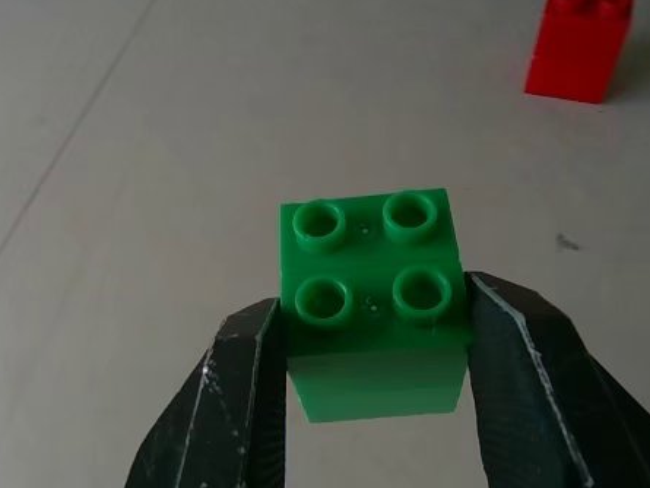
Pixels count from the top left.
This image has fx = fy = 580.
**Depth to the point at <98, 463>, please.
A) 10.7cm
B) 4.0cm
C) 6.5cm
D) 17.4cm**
D) 17.4cm

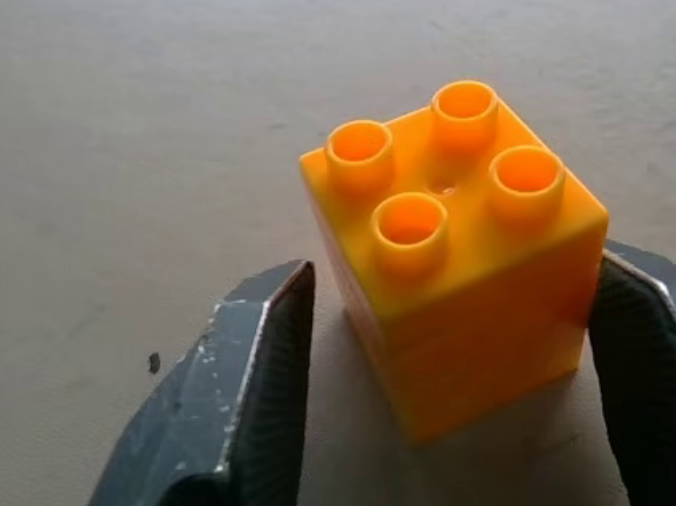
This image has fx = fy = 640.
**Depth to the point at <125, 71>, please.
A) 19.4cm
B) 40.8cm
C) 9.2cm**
A) 19.4cm

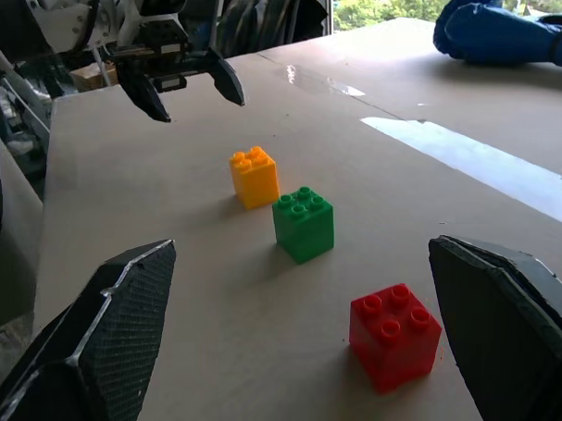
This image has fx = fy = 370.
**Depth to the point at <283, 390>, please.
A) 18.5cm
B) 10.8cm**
A) 18.5cm

